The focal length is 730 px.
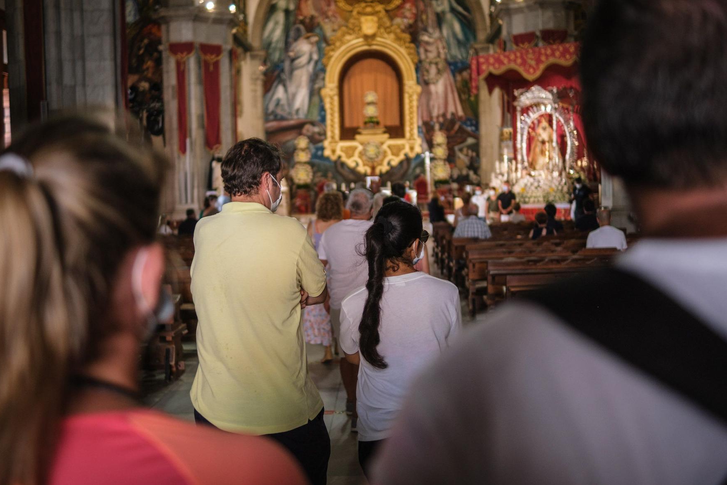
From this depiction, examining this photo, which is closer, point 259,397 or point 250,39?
point 259,397

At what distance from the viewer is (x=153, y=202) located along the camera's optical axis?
1061 mm

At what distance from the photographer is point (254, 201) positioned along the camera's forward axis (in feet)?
9.74

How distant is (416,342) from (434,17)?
27.9 metres

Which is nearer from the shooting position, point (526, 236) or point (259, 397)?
point (259, 397)

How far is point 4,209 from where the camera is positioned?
878mm

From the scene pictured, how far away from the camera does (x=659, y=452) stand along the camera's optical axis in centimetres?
73

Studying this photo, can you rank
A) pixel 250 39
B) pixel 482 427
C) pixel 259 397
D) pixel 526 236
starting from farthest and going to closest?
pixel 250 39, pixel 526 236, pixel 259 397, pixel 482 427

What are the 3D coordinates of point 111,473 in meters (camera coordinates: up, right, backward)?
(-0.29, -0.31, -0.91)

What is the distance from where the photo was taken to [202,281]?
9.01ft

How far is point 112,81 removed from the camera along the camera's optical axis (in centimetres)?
962

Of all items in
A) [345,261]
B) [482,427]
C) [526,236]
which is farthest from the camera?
[526,236]

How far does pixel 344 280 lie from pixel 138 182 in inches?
183

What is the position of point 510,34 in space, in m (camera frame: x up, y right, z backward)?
(5.33, 3.76, -18.66)

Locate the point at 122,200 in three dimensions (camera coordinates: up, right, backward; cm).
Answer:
(6, -32, -98)

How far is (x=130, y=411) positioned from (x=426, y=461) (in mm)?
425

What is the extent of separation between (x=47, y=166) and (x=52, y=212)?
0.07 meters

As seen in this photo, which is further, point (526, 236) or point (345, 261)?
point (526, 236)

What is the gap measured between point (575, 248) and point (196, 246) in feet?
23.6

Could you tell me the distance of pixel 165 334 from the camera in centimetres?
672

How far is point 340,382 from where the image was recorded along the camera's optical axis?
21.2 ft

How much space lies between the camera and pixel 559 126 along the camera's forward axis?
1706 centimetres

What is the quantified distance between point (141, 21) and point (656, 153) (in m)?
23.8
